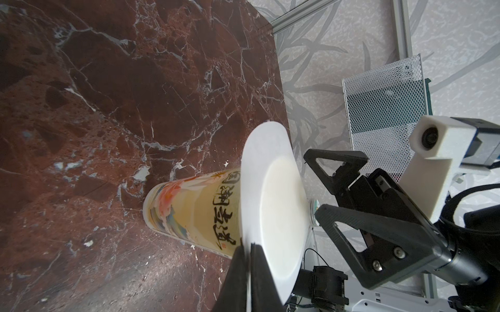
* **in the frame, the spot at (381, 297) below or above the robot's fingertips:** Below.
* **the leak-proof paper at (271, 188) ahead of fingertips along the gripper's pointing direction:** 1.4 in.
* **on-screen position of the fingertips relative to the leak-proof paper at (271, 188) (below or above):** Below.
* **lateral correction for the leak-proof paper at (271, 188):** Right.
